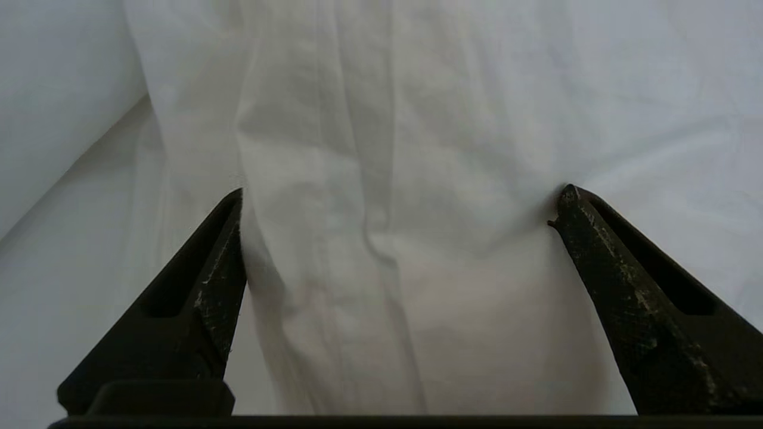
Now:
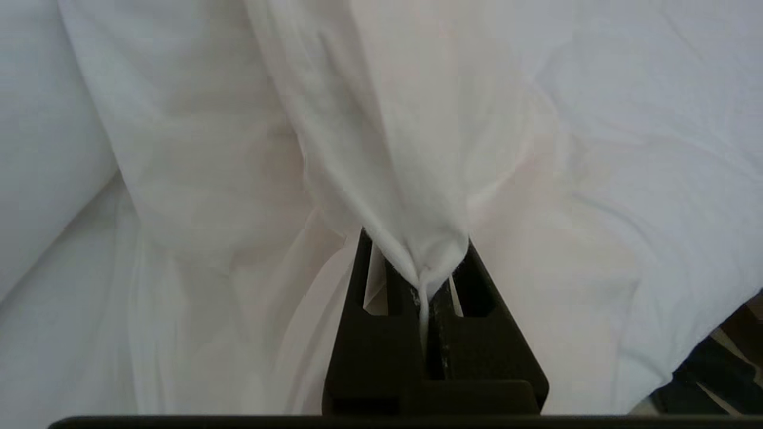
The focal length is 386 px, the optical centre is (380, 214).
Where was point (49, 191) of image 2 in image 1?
[59, 110]
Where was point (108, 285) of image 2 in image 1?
[125, 234]
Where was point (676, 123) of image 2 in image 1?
out of view
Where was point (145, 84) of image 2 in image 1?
out of view
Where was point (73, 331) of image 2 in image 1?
[82, 285]
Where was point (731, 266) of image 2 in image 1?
out of view
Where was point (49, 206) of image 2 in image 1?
[58, 129]
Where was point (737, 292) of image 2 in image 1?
out of view
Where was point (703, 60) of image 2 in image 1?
out of view
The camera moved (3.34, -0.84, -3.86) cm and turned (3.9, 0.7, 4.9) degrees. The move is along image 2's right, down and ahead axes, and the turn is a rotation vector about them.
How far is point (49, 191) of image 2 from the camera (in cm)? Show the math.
Match in image 1: (59, 110)
Lens distortion: small
With the camera's turn undone = (59, 110) rotated by (-3.9, -0.7, -4.9) degrees = (49, 164)
Disparity in y = 164 − 191 = -27 px
Pixels from centre = 164 − 214 = -50 px
Depth = (focal length × move down − pixels from centre × move ahead) ÷ disparity = (386 × (-0.84) − (-50) × (-3.86)) ÷ (-27) = (-324.24 − 193) ÷ (-27) = -517.24 ÷ (-27) = 19.2 cm
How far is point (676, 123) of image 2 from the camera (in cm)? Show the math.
Match in image 1: out of view, so can't triangulate
Estimated depth ≈ 35.9 cm
